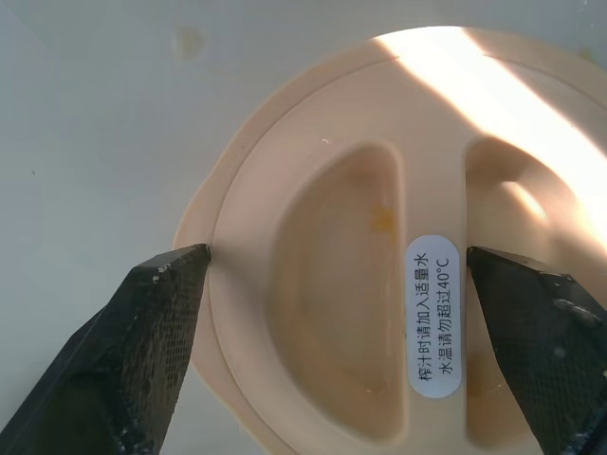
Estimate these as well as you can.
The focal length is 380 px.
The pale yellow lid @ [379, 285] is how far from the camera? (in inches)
About 4.0 inches.
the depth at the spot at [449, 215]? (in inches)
About 3.4 inches.
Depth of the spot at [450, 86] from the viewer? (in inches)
About 3.6 inches.
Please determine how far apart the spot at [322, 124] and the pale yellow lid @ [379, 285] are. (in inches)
About 1.8 inches.
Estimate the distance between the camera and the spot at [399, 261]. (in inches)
About 3.5 inches.
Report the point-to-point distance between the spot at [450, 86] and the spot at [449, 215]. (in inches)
About 1.3 inches.
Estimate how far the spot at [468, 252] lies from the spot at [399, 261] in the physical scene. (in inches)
About 1.0 inches.
